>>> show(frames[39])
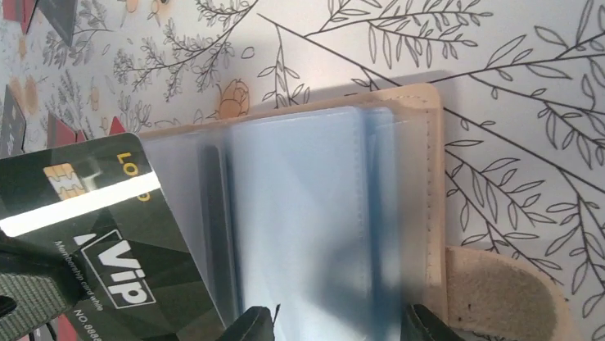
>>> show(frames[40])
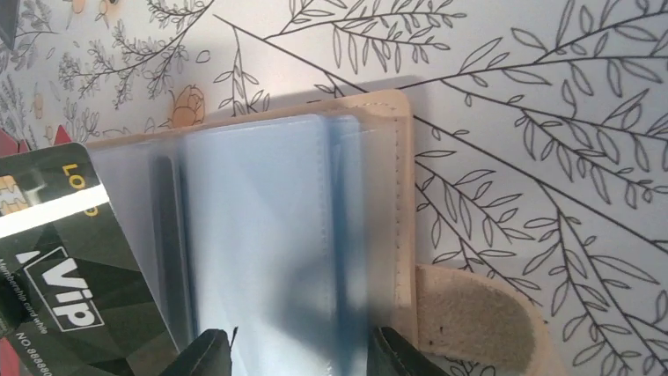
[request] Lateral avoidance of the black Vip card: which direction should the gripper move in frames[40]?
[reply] right
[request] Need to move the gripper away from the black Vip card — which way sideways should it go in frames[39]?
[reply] right
